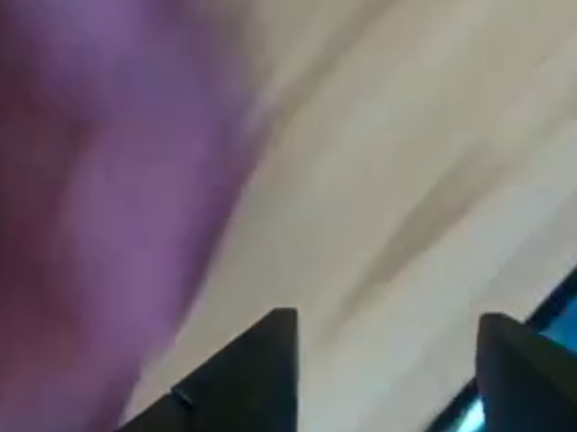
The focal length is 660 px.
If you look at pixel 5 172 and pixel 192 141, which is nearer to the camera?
pixel 5 172

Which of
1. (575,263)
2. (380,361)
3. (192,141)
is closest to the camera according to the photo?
(192,141)

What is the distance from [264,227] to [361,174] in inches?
2.00

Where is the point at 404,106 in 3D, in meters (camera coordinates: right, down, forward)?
(0.052, -0.048, 0.292)

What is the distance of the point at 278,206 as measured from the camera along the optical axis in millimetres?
287

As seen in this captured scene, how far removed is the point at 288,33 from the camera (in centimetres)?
25.5

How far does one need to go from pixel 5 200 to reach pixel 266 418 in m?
0.19

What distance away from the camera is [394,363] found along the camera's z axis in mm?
365

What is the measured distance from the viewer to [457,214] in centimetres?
33.5

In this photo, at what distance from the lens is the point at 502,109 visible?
0.32 meters

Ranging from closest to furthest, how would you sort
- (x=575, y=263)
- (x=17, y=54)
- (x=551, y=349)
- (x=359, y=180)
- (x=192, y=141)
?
(x=551, y=349)
(x=17, y=54)
(x=192, y=141)
(x=359, y=180)
(x=575, y=263)

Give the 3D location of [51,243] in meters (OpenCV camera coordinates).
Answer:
(-0.086, 0.010, 0.249)

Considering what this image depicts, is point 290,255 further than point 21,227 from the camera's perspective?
Yes

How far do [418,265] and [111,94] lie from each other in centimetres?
17.8

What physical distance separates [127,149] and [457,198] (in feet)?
0.55

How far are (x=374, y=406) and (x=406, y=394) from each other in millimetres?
22

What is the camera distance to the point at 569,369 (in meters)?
0.08

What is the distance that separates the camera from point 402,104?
11.46 inches

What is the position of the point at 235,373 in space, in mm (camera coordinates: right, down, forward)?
(-6, 19, 80)

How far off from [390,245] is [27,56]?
0.597 feet

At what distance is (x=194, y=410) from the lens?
7.1 centimetres

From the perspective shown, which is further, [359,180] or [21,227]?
[359,180]

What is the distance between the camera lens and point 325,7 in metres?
0.26
